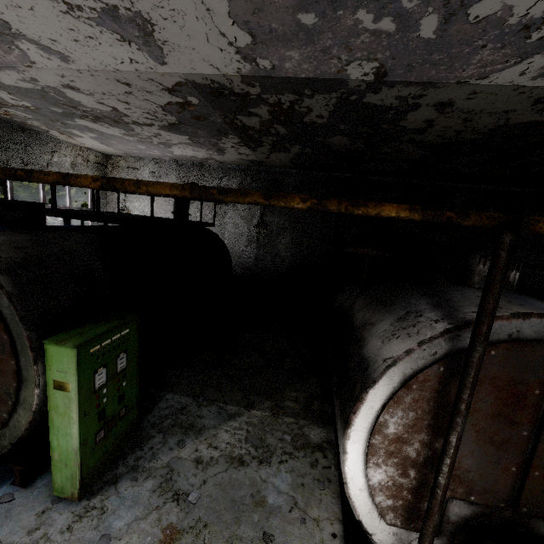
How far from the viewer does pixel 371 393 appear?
2988mm

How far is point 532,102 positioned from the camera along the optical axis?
16.2ft

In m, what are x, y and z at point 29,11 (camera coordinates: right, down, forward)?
(-3.52, -3.78, 3.95)

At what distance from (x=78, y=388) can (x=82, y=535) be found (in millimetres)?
1910

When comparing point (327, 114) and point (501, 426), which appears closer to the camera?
point (501, 426)

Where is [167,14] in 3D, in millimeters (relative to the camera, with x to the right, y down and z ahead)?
(-1415, -3505, 3695)

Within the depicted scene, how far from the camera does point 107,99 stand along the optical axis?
6977mm

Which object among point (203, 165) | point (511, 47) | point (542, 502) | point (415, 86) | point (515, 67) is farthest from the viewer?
point (203, 165)

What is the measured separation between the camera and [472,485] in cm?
295

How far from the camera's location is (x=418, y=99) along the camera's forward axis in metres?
5.30

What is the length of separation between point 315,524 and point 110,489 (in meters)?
3.18

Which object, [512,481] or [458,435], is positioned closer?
[458,435]

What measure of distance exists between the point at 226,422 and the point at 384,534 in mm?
3432

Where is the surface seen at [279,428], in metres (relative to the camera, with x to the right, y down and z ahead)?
(0.15, 3.34, 5.79)

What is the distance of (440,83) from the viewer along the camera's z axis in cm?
466

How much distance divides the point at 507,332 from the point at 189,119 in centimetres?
860

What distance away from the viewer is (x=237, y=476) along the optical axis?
4.63 m

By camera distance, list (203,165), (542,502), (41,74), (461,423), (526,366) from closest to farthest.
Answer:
(461,423)
(526,366)
(542,502)
(41,74)
(203,165)

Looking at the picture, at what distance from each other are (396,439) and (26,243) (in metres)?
5.87

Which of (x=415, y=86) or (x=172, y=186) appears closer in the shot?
(x=172, y=186)

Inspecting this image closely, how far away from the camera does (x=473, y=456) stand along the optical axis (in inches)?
114

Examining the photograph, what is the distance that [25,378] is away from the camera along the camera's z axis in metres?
3.71

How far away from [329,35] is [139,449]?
7.34 m
